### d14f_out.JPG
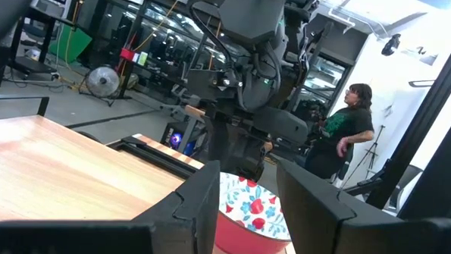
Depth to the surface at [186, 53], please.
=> 4.29m
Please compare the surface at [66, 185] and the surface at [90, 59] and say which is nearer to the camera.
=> the surface at [66, 185]
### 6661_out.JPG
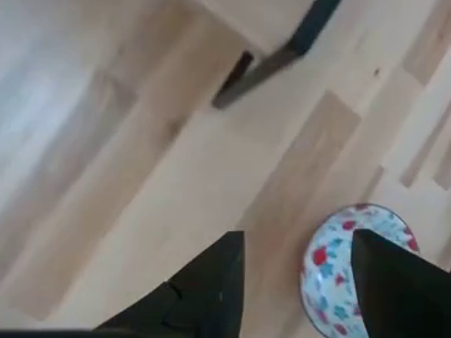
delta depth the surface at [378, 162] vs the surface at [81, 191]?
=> 0.06m
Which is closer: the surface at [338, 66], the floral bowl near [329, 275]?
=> the floral bowl near [329, 275]
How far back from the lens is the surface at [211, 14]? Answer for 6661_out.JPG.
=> 0.21m
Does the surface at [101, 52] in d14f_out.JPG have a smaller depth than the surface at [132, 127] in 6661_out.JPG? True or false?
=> false
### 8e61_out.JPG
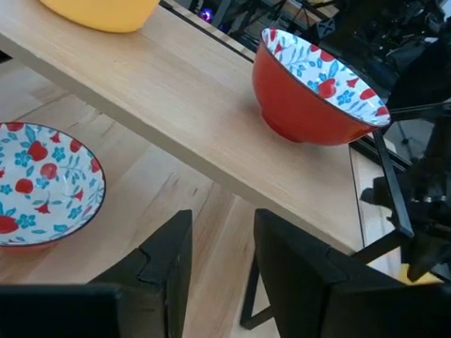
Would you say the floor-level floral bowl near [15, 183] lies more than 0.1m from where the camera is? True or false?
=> true
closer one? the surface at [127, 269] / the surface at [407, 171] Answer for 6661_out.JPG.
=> the surface at [127, 269]
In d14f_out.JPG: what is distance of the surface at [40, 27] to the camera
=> 3.62m
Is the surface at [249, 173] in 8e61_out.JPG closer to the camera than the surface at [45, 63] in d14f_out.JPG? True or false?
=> true
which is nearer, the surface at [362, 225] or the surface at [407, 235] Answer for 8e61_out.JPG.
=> the surface at [407, 235]
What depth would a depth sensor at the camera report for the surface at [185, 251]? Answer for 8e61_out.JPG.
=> 0.08m
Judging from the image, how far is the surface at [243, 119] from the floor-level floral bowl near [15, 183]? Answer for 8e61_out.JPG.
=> 0.21m
